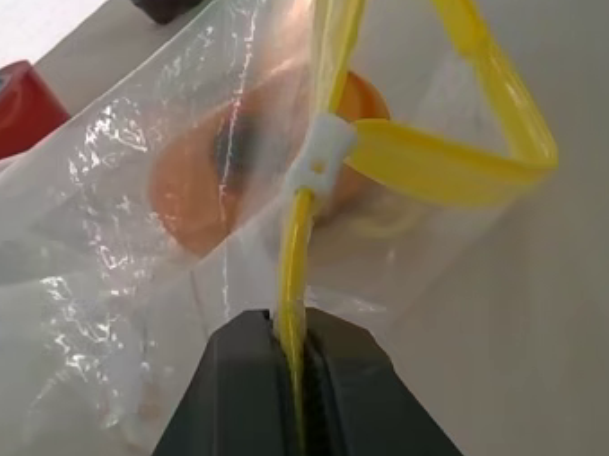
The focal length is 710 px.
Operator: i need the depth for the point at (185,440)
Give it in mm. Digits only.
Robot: 69
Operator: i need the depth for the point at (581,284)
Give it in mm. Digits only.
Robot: 171
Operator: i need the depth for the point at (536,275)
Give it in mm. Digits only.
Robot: 178
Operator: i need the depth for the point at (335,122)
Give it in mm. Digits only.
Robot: 100
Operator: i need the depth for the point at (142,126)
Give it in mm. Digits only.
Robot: 180
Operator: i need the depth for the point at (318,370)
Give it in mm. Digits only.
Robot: 78
